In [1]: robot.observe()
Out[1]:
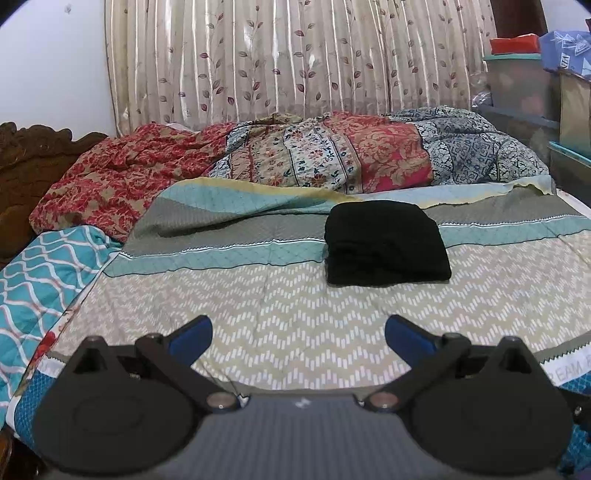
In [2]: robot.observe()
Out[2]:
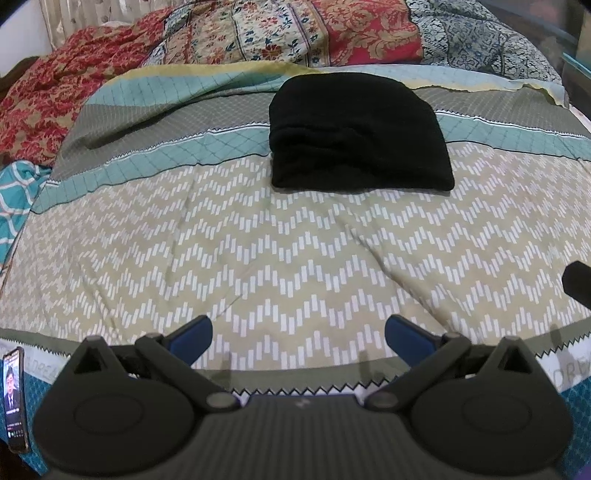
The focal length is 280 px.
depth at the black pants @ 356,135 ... 26.9cm.
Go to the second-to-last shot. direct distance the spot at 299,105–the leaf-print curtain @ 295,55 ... 26.1cm.
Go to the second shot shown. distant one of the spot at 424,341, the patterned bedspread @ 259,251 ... The patterned bedspread @ 259,251.
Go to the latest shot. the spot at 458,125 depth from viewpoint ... 33.2cm.
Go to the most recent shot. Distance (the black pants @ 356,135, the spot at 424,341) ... 23.3cm.
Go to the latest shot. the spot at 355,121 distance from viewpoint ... 27.8cm.
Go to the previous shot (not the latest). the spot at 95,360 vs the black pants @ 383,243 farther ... The black pants @ 383,243.
